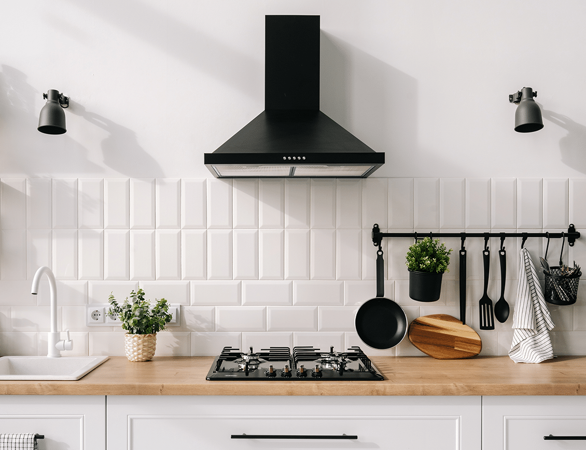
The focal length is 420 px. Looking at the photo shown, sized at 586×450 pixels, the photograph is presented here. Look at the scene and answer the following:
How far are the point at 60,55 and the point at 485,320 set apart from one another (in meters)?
2.43

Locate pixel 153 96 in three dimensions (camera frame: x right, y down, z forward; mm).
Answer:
(-686, -630, 2055)

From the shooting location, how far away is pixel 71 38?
2.05m

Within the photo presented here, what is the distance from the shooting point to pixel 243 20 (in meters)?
2.06

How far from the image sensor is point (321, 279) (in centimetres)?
204

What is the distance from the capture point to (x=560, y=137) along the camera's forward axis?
6.79ft

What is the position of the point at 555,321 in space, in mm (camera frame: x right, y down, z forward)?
(1286, 474, 2051)

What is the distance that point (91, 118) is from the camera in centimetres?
205

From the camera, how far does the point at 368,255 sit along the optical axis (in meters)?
2.05

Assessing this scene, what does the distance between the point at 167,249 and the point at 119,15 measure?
1174 mm

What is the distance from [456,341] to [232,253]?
3.77ft

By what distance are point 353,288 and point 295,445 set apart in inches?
30.5

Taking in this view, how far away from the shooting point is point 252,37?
81.1 inches

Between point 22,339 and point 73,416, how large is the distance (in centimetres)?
72

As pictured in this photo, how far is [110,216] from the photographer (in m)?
2.04

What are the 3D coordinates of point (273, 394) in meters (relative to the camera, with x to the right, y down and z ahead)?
(-0.07, 0.61, 1.51)

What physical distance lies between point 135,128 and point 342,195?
1.07m

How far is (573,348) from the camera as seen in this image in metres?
2.03
